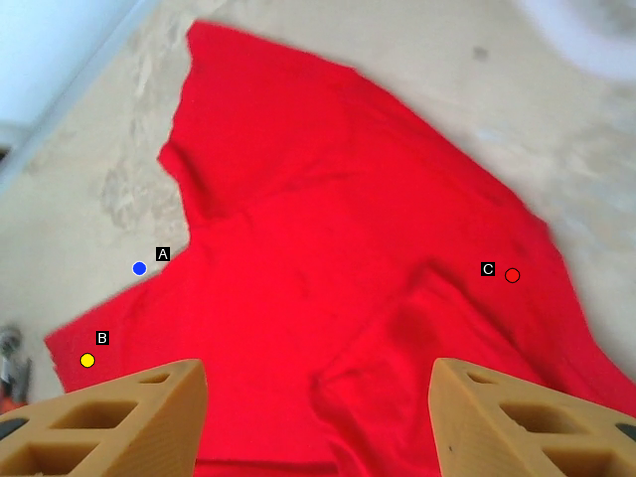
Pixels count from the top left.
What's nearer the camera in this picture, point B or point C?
The nearer one is point C.
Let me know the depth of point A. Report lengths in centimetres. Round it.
Roughly 46 cm.
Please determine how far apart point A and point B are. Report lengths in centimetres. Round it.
~17 cm
